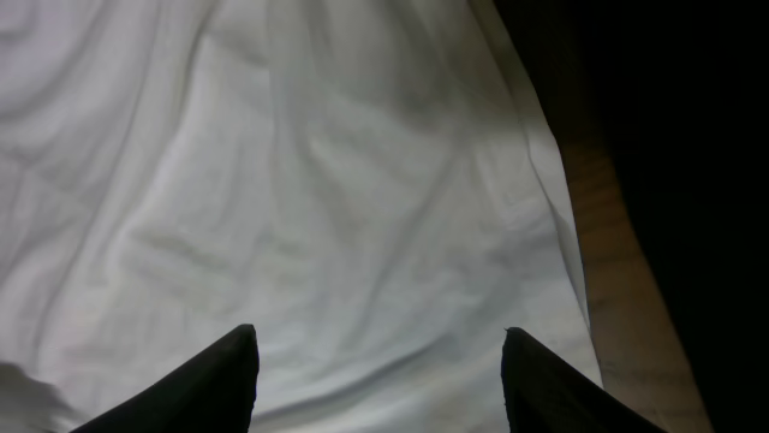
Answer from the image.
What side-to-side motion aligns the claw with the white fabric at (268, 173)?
6.0 cm to the left.
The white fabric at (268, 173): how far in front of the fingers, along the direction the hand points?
12.3 cm.
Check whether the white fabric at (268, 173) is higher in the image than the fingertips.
Yes.
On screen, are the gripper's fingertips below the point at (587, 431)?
No.
